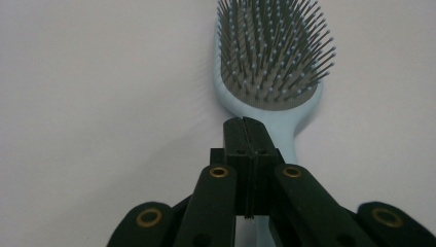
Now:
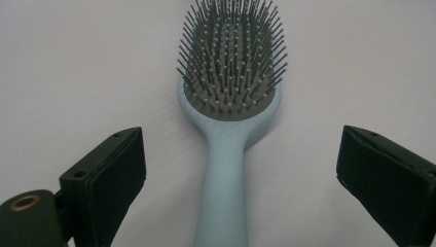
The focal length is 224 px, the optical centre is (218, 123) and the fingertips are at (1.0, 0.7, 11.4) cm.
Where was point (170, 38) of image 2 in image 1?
[189, 30]
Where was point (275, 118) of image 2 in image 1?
[315, 110]
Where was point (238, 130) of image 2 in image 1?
[286, 119]
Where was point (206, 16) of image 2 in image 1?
[230, 5]
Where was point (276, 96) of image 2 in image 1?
[317, 87]
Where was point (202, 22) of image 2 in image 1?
[226, 10]
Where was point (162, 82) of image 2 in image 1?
[185, 72]
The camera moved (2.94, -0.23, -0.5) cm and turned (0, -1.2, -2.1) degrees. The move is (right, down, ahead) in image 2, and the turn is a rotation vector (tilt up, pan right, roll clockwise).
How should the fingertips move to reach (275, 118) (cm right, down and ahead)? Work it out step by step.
In image 1: (315, 110)
Lens distortion: small
Corrected for the turn = (315, 110) rotated by (0, 1.2, 2.1) degrees = (321, 114)
Parallax in x = 321 - 275 = 46 px
Pixels from centre = 321 - 218 = 103 px
Depth = (focal length * move right - pixels from centre * move ahead) / parallax = (224 * 2.94 - 103 * (-0.5)) / 46 = (658.56 - (-51.5)) / 46 = 710.06 / 46 = 15.4 cm
Right of the camera = (x - centre x) * depth / focal length = (275 - 218) * 15.4 / 224 = 3.9 cm
Down from the camera = (y - centre y) * depth / focal length = (118 - 123) * 15.4 / 224 = -0.3 cm
From the fingertips = (right, down, depth) - fingertips = (3.9, -0.3, 15.4) - (1.0, 0.7, 11.4) = (2.9, -1.0, 4.0) cm
Would closing now pinch that exact spot? no
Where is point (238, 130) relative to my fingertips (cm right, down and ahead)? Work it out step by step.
In image 1: (286, 119)
Lens distortion: small
Corrected for the turn = (286, 119) rotated by (0, 1.2, 2.1) degrees = (291, 122)
Parallax in x = 291 - 238 = 53 px
Pixels from centre = 291 - 218 = 73 px
Depth = (focal length * move right - pixels from centre * move ahead) / parallax = (224 * 2.94 - 73 * (-0.5)) / 53 = (658.56 - (-36.5)) / 53 = 695.06 / 53 = 13.1 cm
Right of the camera = (x - centre x) * depth / focal length = (238 - 218) * 13.1 / 224 = 1.2 cm
Down from the camera = (y - centre y) * depth / focal length = (130 - 123) * 13.1 / 224 = 0.4 cm
From the fingertips = (right, down, depth) - fingertips = (1.2, 0.4, 13.1) - (1.0, 0.7, 11.4) = (0.2, -0.3, 1.7) cm
Would closing now pinch that exact spot? no
